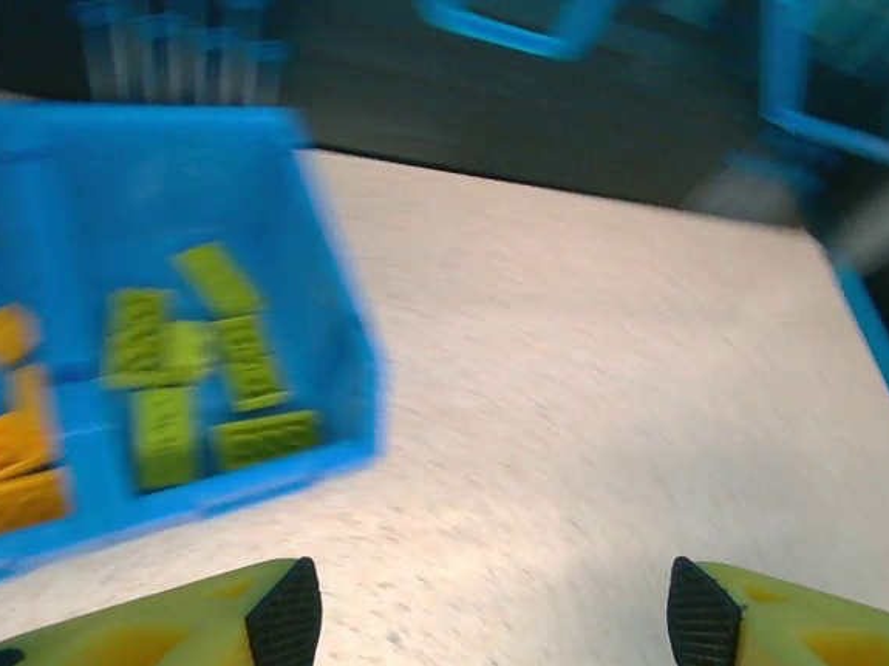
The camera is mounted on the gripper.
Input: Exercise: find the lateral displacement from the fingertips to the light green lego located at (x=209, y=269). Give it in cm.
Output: left: 21.0 cm
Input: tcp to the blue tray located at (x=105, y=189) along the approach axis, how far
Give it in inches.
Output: approx. 12.8 in
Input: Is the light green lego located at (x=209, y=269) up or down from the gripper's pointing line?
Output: down
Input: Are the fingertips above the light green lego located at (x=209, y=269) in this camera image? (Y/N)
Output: N
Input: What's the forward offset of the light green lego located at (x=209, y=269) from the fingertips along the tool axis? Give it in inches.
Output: approx. 13.9 in
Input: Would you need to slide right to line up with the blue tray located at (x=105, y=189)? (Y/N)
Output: N
